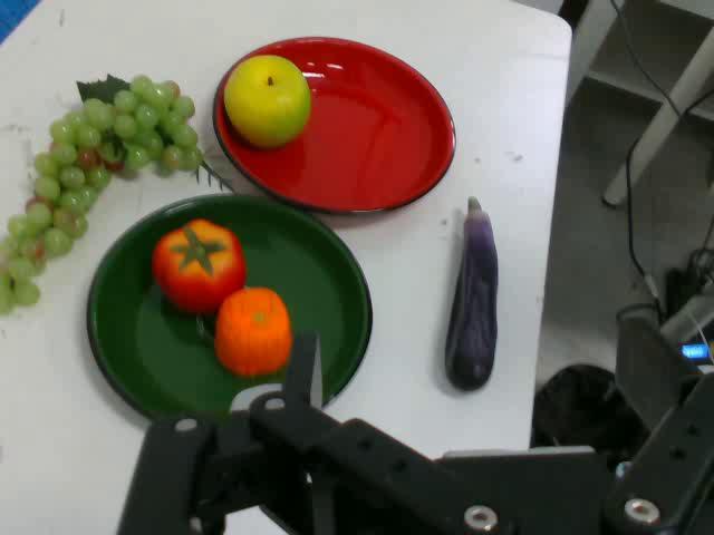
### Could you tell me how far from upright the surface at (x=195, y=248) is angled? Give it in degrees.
87°

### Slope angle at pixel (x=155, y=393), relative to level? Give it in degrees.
45°

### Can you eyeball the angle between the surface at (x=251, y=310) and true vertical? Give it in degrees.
86°

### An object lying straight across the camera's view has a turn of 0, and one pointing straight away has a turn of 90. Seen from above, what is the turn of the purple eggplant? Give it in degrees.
79°

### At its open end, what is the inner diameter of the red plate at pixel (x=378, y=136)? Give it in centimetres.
22.8 cm

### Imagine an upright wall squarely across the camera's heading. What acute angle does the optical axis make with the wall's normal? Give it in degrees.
55°

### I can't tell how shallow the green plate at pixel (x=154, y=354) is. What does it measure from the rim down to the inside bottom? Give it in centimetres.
3.0 cm

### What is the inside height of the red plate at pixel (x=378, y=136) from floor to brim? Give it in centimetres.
3.4 cm

